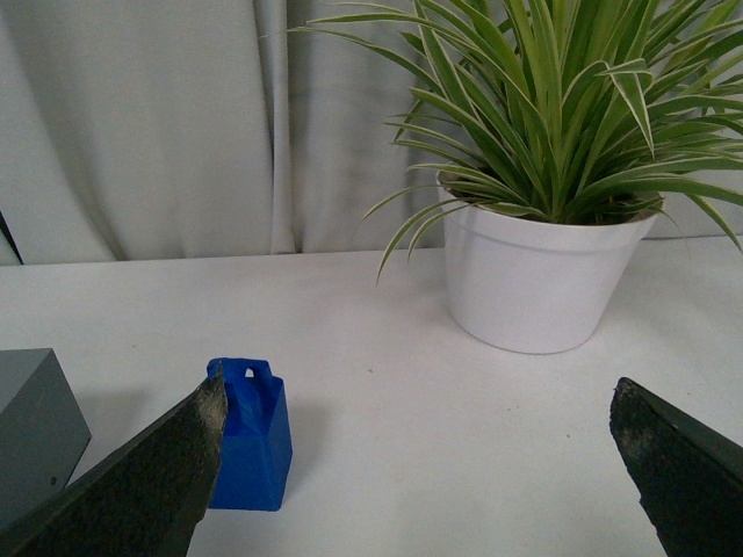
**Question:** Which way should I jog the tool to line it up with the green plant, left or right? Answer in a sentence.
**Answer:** Relative to the end effector, the green plant falls on the right.

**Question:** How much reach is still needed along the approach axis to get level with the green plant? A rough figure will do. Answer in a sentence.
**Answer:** In the gripper's forward direction, the gap from the tips to the green plant measures 269 mm.

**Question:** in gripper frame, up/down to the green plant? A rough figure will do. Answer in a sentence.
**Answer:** Viewed through the wrist-mounted camera, the green plant is displaced vertically from the gripper's boresight by 1 mm up.

